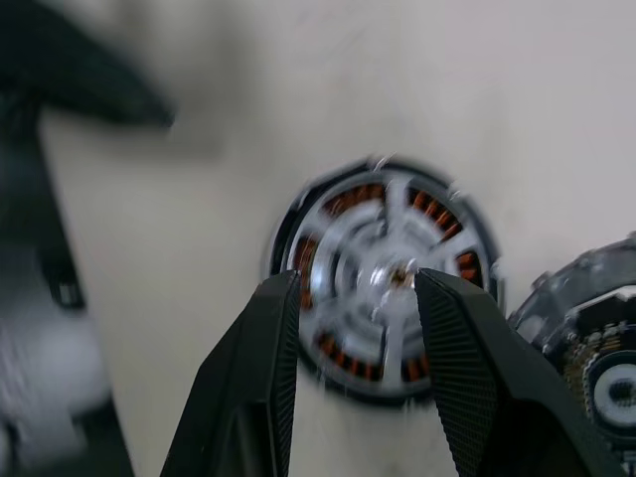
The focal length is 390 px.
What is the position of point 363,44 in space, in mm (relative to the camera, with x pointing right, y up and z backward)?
(23, 90, -182)

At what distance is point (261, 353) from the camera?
66 millimetres

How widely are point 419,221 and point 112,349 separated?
12.3cm

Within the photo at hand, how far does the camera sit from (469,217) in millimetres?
153

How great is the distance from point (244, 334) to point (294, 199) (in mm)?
90

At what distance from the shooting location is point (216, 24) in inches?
6.59

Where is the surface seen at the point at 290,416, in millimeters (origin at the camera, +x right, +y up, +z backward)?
(-4, -33, -73)

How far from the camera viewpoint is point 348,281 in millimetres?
143

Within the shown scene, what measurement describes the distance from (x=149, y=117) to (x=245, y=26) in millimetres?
69

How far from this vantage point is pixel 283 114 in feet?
0.543

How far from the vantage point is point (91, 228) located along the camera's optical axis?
0.146 metres

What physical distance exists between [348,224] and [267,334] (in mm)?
85

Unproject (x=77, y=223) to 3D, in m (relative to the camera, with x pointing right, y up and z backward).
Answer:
(-0.089, 0.006, -0.146)

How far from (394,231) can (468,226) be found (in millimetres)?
30

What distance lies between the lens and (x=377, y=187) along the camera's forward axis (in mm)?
155

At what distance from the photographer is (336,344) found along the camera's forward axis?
0.137 meters

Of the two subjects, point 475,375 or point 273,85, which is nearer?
point 475,375

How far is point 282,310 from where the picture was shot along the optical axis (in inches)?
3.01

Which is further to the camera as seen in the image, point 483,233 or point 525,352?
point 483,233

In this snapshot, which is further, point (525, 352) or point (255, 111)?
point (255, 111)

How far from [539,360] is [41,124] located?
0.175 m
